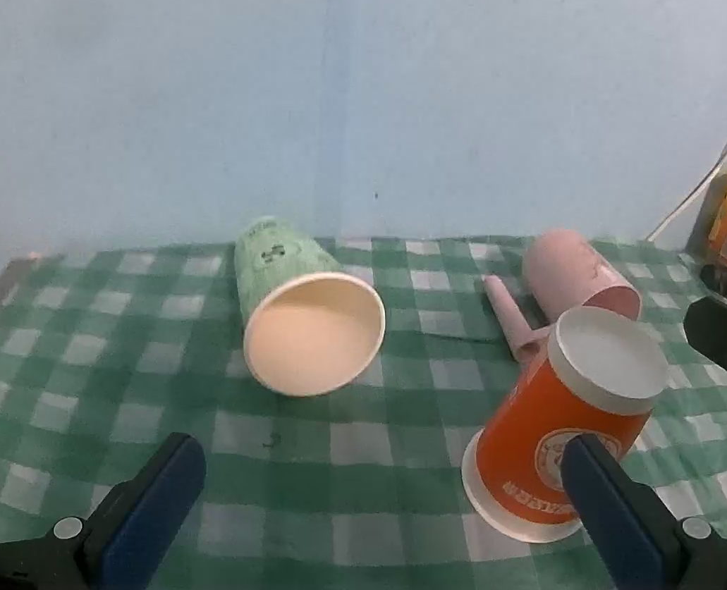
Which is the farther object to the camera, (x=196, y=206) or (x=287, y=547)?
(x=196, y=206)

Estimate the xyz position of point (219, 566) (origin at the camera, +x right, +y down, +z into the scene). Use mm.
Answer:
(-72, 132, 174)

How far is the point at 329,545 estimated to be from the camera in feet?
0.624

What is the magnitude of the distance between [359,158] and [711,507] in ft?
1.344

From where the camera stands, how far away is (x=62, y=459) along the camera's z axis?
0.204 metres

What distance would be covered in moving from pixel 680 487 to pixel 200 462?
29.5 centimetres

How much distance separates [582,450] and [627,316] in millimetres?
261

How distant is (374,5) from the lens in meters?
0.301

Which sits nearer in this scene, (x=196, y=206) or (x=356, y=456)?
(x=356, y=456)

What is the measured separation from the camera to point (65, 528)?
0.060 metres

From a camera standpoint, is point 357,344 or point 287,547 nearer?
point 287,547

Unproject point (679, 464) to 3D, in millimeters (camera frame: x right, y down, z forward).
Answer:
(224, 120, 230)

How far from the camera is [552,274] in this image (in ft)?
1.053

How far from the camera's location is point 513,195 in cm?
43.1

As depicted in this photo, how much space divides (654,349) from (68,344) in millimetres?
384

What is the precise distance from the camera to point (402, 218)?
43.2cm

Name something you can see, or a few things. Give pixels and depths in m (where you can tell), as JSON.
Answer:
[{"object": "pink mug", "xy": [581, 275], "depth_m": 0.296}, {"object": "green checked tablecloth", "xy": [314, 504], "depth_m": 0.209}, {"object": "orange paper cup", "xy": [558, 440]}, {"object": "green paper cup", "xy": [306, 320], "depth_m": 0.283}]

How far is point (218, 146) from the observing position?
35.8 cm
